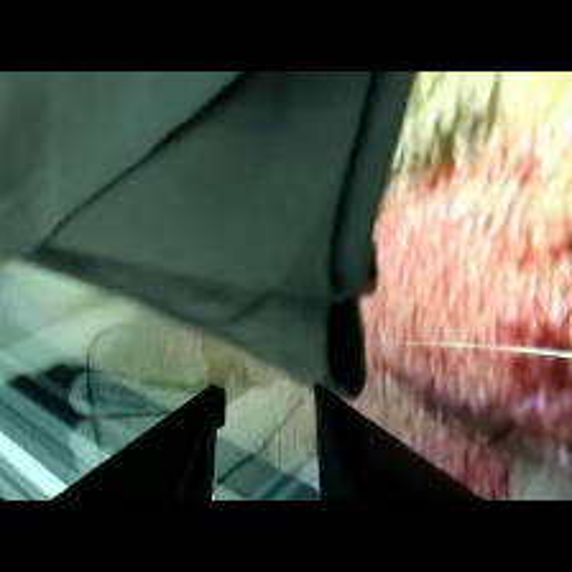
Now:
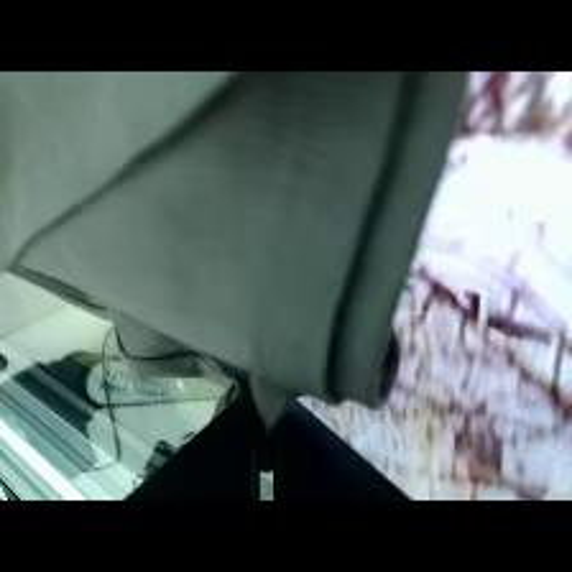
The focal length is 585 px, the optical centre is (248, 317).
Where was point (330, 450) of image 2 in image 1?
on the gripper
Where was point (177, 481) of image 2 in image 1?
on the gripper
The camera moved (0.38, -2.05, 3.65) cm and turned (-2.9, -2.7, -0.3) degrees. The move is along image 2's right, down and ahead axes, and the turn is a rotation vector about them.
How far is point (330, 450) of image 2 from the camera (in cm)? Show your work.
In image 1: it moves with the camera, so can't triangulate
Depth by eye: about 12.1 cm
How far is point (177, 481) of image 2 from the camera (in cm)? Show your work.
In image 1: it moves with the camera, so can't triangulate
Depth by eye: about 10.6 cm
